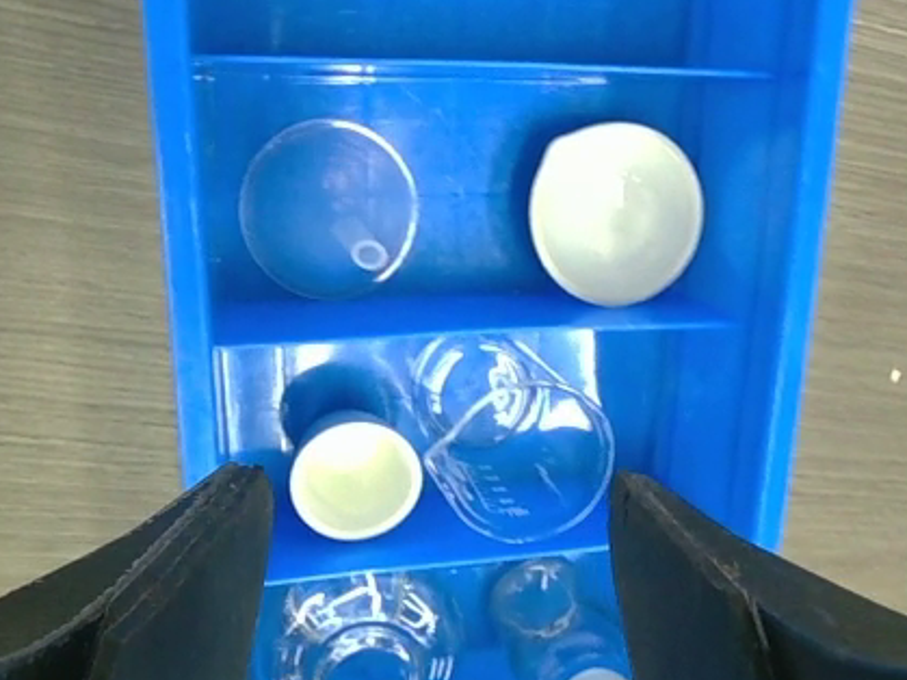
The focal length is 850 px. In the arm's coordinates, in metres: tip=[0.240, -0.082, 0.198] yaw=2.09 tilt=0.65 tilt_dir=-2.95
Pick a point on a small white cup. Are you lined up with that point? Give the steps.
Small white cup: pixel (356, 473)
Where the gripper would land if it went straight down: (343, 328)
Offset right in the picture ≈ 0.005 m
Offset up in the picture ≈ -0.056 m
Picture right, in the arm's axes = (cos(yaw), sin(yaw)) = (cos(2.09), sin(2.09)) = (-0.496, 0.868)
Picture up, in the arm's axes = (-sin(yaw), cos(yaw)) = (-0.868, -0.496)
Move = offset right × picture right + offset up × picture up = 0.005 × (-0.496, 0.868) + (-0.056) × (-0.868, -0.496) = (0.046, 0.032) m
New position = tip + move = (0.240, -0.082) + (0.046, 0.032) = (0.286, -0.050) m
Distance to move = √(0.046² + 0.032²) = 0.056 m
Lined up (within 0.02 m)? 0.056 ≥ 0.02, so no
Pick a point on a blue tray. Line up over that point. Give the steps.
Blue tray: pixel (477, 3)
Where the gripper would land if it went straight down: (343, 328)
Offset right in the picture ≈ 0.056 m
Offset up in the picture ≈ 0.105 m
Picture right, in the arm's axes = (cos(yaw), sin(yaw)) = (cos(2.09), sin(2.09)) = (-0.496, 0.868)
Picture up, in the arm's axes = (-sin(yaw), cos(yaw)) = (-0.868, -0.496)
Move = offset right × picture right + offset up × picture up = 0.056 × (-0.496, 0.868) + 0.105 × (-0.868, -0.496) = (-0.119, -0.003) m
New position = tip + move = (0.240, -0.082) + (-0.119, -0.003) = (0.121, -0.085) m
Distance to move = √((-0.119)² + (-0.003)²) = 0.119 m
Lined up already (within 0.02 m)? 0.119 ≥ 0.02, so no
